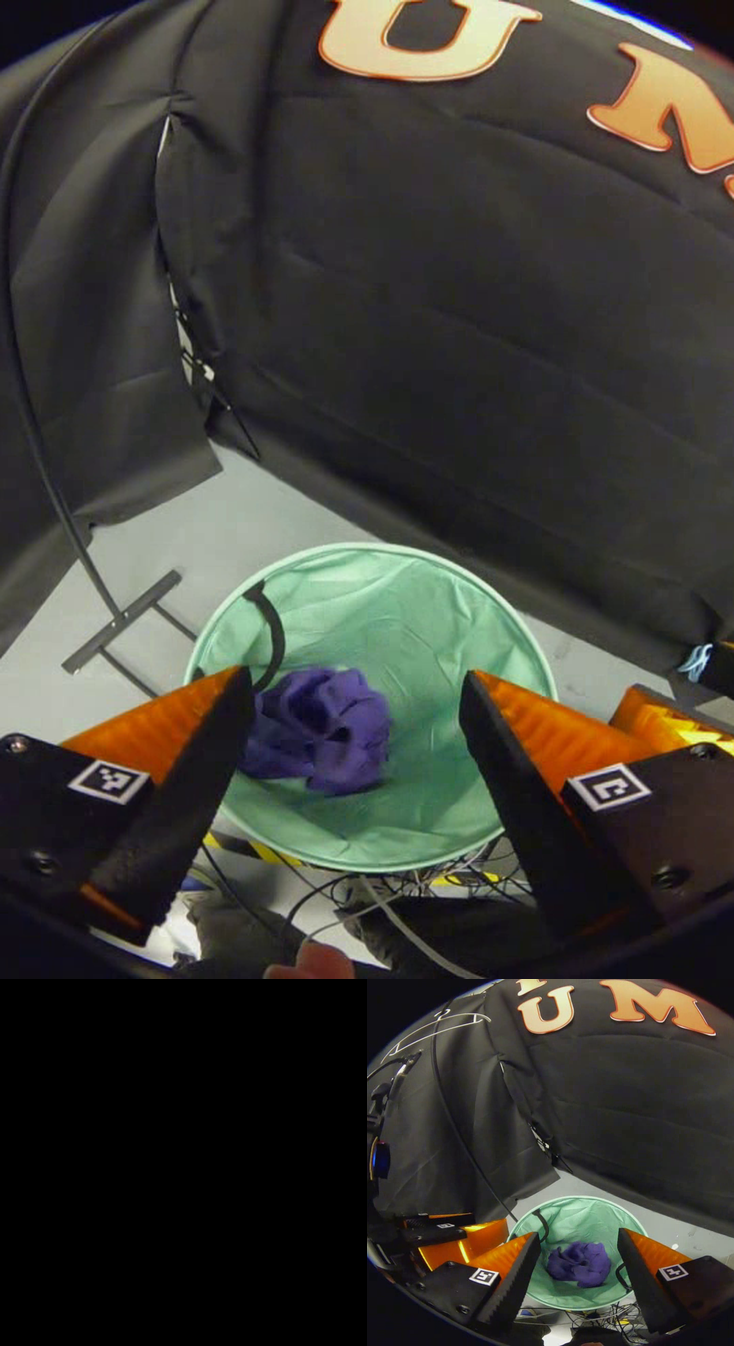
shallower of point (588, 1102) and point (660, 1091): point (660, 1091)
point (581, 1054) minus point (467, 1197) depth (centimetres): -37.5
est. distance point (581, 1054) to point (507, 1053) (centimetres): 46.6
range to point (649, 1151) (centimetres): 60.1
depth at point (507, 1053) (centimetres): 71.3
